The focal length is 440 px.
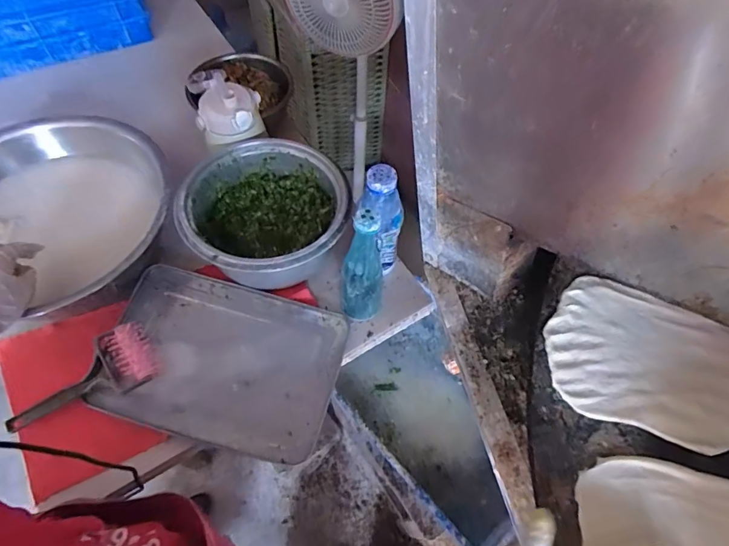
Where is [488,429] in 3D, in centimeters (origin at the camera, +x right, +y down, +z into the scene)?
(15.1, 19.1, 54.1)

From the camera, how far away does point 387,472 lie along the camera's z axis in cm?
85.5

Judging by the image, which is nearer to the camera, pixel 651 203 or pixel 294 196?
pixel 651 203

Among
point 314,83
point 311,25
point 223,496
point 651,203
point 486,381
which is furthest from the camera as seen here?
point 314,83

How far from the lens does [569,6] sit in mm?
262

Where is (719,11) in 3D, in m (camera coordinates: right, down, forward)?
(0.180, -0.133, 0.225)

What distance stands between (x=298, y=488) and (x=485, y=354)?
92.3cm

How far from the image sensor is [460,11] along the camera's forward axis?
0.997 feet

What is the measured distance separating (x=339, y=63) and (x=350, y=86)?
3.71 inches

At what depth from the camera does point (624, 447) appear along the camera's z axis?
452 mm

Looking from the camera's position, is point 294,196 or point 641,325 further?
point 294,196

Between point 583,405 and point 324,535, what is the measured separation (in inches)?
39.23

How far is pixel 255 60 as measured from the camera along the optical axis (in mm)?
942

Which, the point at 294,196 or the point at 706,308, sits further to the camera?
the point at 294,196

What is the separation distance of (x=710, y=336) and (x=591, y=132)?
1.031ft

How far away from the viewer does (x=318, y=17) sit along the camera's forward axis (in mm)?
944

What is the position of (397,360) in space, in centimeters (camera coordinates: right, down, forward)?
(7.1, 18.8, 95.6)

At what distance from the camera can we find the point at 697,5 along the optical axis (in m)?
0.229

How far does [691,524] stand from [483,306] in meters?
0.308

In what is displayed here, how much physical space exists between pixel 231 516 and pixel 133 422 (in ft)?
2.578

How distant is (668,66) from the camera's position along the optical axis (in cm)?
25.9

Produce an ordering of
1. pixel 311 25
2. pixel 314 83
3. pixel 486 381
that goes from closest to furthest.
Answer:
pixel 486 381 → pixel 311 25 → pixel 314 83

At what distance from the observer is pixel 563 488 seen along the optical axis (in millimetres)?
444
